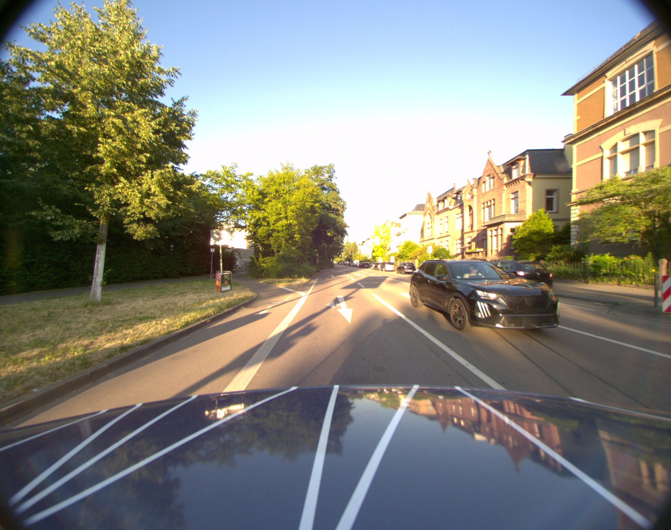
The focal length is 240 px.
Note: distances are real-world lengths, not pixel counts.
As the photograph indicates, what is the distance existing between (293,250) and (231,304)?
16.4m

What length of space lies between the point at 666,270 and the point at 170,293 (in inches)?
1016

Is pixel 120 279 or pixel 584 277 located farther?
pixel 120 279

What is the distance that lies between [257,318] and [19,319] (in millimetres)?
6236

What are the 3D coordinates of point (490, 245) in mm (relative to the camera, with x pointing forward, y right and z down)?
(26851, 17533, -2563)

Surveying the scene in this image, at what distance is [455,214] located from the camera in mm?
38126

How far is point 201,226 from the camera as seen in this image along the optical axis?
2641 centimetres

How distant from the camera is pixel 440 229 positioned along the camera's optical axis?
43639mm

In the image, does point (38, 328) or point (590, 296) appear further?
point (590, 296)

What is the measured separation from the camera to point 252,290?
14459 millimetres

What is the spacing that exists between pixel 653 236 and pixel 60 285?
34.1m

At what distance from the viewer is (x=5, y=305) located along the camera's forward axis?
31.2 ft

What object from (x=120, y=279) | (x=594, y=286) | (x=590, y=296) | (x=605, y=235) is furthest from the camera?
(x=120, y=279)

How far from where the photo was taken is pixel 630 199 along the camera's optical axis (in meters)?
12.9

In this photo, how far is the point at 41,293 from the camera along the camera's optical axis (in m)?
13.1

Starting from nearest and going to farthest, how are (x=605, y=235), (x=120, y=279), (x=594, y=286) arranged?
(x=594, y=286), (x=605, y=235), (x=120, y=279)

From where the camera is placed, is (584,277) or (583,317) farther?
(584,277)

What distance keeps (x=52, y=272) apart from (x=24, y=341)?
44.2ft

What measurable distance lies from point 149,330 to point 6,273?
13.2 meters

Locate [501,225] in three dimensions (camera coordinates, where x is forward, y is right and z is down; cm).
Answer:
(2502, 1753, -445)

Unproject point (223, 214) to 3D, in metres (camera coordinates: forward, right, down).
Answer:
(25.26, -12.12, -5.70)

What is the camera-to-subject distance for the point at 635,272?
1104 centimetres

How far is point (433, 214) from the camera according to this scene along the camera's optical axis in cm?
4521
